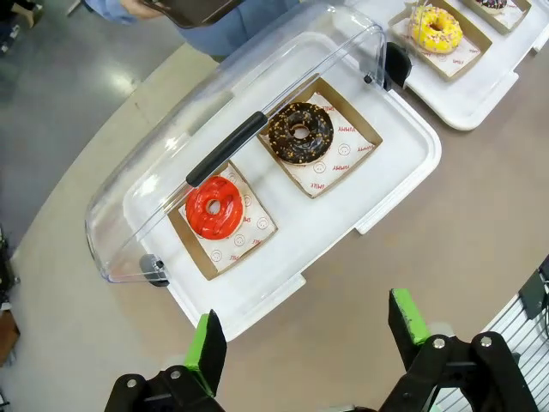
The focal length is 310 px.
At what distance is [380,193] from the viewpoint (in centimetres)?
41.9

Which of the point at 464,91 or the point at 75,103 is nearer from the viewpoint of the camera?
the point at 464,91

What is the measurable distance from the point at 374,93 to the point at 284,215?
8.88 inches

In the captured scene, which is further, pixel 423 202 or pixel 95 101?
pixel 95 101

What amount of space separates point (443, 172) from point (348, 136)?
0.153m

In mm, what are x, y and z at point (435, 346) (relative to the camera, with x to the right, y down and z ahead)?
(52, 44, 84)

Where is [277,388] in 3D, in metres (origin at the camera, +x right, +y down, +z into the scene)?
(0.006, 0.280, 0.435)

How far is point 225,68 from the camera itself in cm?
30.7

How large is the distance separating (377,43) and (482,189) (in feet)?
0.906

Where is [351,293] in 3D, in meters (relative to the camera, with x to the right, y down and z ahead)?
(0.111, 0.119, 0.425)

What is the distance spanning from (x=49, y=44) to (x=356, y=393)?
9.515 feet

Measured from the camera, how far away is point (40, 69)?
1789 mm

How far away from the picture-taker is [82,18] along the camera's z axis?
173.8 cm

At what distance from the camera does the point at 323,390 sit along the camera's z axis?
42.1cm

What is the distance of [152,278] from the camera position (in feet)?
1.410

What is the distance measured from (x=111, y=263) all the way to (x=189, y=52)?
4.716 feet

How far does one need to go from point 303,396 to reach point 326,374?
0.176 ft

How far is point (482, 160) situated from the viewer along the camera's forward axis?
1.303 feet

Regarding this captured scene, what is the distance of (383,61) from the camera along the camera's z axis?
35.0 centimetres

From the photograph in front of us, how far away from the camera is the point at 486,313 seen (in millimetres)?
378
